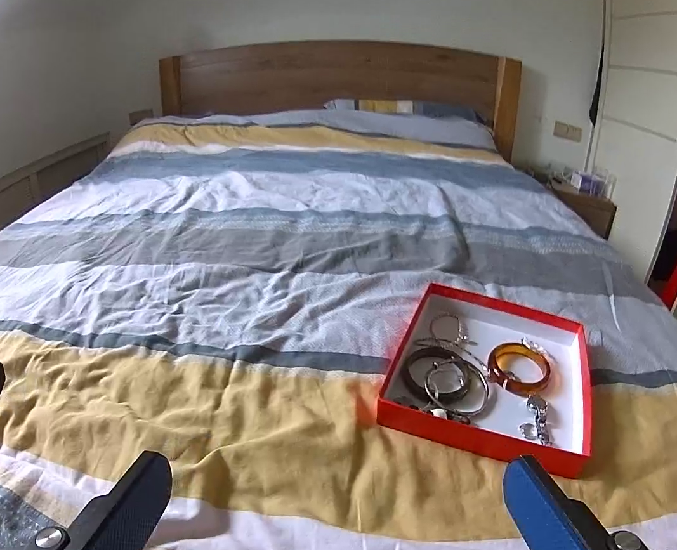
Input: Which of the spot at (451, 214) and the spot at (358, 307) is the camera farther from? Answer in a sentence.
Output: Of the spot at (451, 214) and the spot at (358, 307), the one sitting further away is the spot at (451, 214).
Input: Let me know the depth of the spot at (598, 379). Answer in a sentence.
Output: The camera depth at the spot at (598, 379) is 370 mm.
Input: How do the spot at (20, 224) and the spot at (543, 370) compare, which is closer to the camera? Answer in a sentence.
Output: Between the spot at (20, 224) and the spot at (543, 370), the one more in the foreground is the spot at (543, 370).
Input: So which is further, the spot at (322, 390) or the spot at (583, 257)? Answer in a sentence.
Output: Looking at the spot at (322, 390) and the spot at (583, 257), the one further back is the spot at (583, 257).
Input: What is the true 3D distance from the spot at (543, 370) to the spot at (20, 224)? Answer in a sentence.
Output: Between the spot at (543, 370) and the spot at (20, 224), the distance is 1261 mm.
